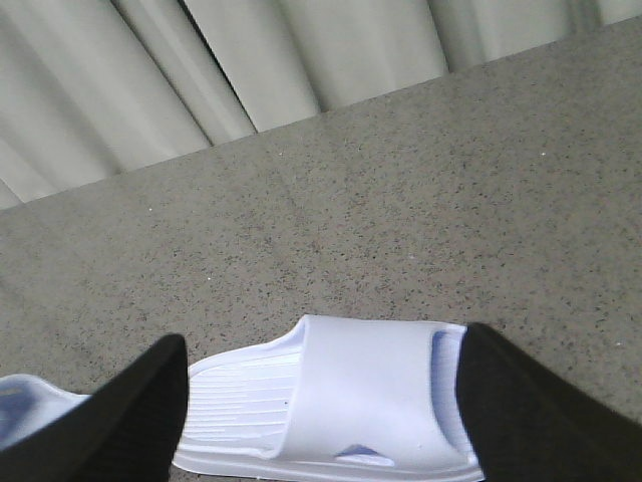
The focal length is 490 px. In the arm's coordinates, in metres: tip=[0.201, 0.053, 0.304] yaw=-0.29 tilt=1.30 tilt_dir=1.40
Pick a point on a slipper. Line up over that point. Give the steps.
Slipper: pixel (339, 401)
Spot straight below the gripper: below the image
Offset right in the image ~ -0.047 m
Offset up in the image ~ 0.082 m
Image right, in the arm's axes = (cos(yaw), sin(yaw)) = (cos(-0.29), sin(-0.29)) = (0.958, -0.286)
Image up, in the arm's axes = (-sin(yaw), cos(yaw)) = (0.286, 0.958)
Move = offset right * image right + offset up * image up = -0.047 * (0.958, -0.286) + 0.082 * (0.286, 0.958) = (-0.022, 0.092) m
New position = tip + move = (0.201, 0.053) + (-0.022, 0.092) = (0.179, 0.145) m
Length of the move = sqrt((-0.022)**2 + 0.092**2) = 0.095 m
Lined up before the move (within 0.02 m)? 0.095 >= 0.02, so no
